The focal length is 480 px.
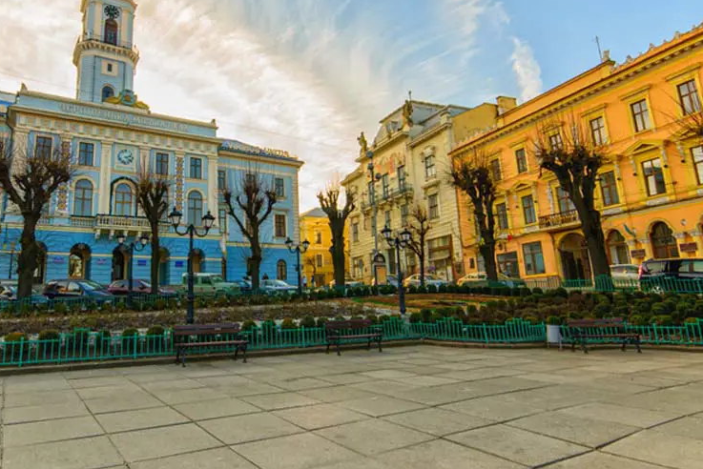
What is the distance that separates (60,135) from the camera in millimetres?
30683

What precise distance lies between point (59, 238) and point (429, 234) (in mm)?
29758

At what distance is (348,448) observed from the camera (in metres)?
4.68

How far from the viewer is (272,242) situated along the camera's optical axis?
41747 millimetres

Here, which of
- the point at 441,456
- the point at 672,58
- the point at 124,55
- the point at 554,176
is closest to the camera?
the point at 441,456

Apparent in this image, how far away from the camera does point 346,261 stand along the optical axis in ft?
202

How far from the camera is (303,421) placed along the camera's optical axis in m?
5.64

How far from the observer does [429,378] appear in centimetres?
861

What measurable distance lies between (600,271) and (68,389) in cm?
2204

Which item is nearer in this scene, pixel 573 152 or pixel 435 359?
pixel 435 359

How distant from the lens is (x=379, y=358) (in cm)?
1156

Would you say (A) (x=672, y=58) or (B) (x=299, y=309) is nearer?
(B) (x=299, y=309)

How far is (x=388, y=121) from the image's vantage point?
165 feet

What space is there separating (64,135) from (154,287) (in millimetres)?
16414

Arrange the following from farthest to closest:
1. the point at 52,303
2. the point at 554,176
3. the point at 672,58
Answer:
the point at 554,176 > the point at 672,58 > the point at 52,303

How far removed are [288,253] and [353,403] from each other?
1445 inches

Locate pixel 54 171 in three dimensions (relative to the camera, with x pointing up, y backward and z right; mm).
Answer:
(2898, -19804, -13661)

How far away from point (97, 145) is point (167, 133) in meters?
5.44

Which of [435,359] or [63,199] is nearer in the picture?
[435,359]

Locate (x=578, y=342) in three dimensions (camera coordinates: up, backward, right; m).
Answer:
(-2.71, -13.35, 5.57)

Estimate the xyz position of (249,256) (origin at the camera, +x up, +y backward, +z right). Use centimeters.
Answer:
(-188, -3931, -884)

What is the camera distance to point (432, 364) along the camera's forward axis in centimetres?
1049

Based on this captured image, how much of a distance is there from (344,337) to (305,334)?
107 centimetres
